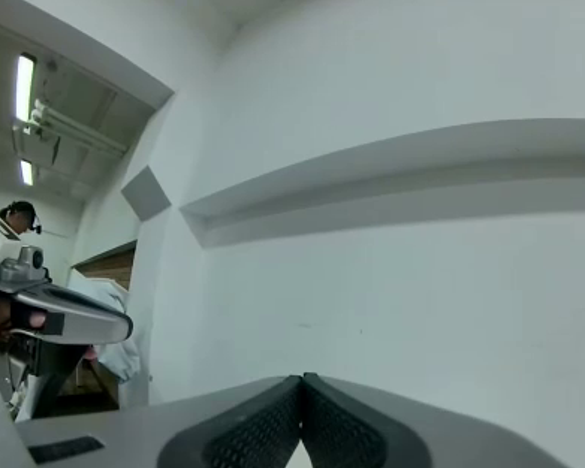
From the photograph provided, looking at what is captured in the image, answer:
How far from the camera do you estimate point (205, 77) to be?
1.296 m

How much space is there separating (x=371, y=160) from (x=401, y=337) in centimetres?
47.5

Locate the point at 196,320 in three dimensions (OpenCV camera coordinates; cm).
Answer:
(-43.8, 38.2, 93.4)

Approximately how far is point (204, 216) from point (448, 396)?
114.9cm

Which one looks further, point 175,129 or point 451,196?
point 175,129

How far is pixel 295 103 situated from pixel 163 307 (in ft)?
3.041

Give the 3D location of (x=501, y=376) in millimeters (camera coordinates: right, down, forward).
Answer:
(473, 308, 324)

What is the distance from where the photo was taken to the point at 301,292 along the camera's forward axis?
68.6 cm

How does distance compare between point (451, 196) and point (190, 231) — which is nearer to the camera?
point (451, 196)

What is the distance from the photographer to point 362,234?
636mm

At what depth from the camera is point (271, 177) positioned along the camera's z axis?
721 mm

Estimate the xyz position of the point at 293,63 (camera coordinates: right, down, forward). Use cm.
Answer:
(-0.3, -72.4, 85.7)

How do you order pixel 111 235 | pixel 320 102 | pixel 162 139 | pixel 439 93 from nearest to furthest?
pixel 439 93
pixel 320 102
pixel 162 139
pixel 111 235

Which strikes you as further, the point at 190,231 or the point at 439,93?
the point at 190,231

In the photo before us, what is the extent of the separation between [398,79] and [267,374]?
0.983m

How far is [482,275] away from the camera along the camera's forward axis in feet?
1.399

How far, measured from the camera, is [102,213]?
2.288 meters

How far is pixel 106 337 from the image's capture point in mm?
170

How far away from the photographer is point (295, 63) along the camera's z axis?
0.849 metres

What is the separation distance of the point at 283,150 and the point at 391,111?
329 mm

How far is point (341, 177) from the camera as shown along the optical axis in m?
0.688

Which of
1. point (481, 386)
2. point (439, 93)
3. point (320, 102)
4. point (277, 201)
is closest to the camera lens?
point (481, 386)

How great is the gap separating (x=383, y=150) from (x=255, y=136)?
1.545 feet
